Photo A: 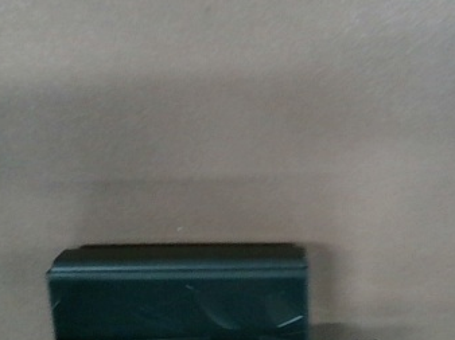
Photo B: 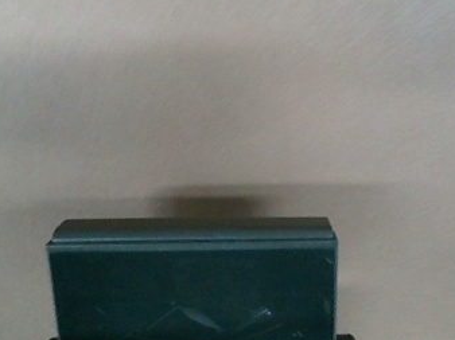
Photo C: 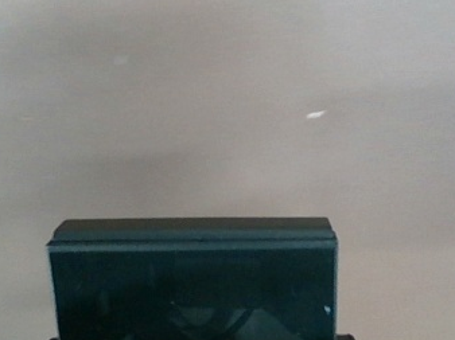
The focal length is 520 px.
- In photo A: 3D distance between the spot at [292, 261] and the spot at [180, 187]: 4 cm
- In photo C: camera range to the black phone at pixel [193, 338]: 13 cm
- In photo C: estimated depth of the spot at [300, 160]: 26 cm
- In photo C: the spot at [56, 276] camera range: 13 cm
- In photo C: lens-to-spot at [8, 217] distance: 28 cm
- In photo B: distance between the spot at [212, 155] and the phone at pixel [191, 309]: 5 cm
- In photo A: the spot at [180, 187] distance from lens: 15 cm
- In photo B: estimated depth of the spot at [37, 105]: 16 cm
